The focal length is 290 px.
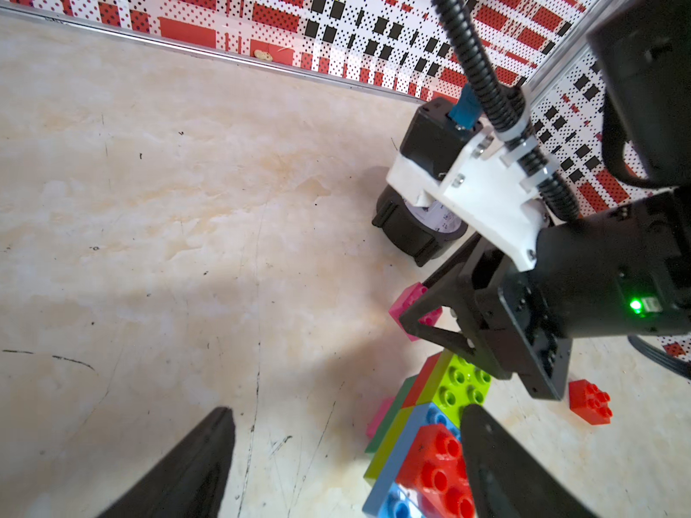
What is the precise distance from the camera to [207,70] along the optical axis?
0.358 metres

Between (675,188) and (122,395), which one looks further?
(122,395)

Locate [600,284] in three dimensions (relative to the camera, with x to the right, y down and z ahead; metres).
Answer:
(0.112, 0.010, 0.128)

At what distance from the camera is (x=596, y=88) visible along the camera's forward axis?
56.8 centimetres

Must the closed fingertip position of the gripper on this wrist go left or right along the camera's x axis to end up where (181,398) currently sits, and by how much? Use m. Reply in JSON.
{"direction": "left", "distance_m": 0.110}

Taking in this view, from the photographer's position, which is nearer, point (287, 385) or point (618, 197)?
point (287, 385)

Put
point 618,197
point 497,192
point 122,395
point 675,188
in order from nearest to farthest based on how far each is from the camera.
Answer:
point 675,188 < point 497,192 < point 122,395 < point 618,197

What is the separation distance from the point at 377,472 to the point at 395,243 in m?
0.219

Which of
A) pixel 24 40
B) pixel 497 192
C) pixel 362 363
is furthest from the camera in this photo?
pixel 24 40

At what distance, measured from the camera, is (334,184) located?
35.0 cm

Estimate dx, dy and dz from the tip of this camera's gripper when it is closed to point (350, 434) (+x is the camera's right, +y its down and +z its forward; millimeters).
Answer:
(3, 77, 129)

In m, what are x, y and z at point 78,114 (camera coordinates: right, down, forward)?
(-0.243, -0.124, 0.264)

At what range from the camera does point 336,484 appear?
0.676ft

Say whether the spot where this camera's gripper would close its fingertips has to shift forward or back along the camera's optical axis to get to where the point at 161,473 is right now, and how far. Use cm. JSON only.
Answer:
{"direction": "back", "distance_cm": 2.9}

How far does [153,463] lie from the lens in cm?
17.5

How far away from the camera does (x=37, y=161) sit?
0.231m

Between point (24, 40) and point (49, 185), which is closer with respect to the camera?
point (49, 185)

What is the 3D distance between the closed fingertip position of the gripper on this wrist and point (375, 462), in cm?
10.2

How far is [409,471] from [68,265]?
0.833ft

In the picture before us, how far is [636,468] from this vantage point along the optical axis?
0.319 m

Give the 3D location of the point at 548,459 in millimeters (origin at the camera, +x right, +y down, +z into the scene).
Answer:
(195, 181, 282)

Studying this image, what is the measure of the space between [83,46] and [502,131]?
0.413 m

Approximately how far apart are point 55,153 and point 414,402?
0.333 metres

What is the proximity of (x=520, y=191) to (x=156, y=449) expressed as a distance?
0.250 metres

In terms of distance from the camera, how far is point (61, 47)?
29.1 centimetres

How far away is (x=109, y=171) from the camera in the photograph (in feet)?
0.818

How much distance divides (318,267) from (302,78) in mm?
304
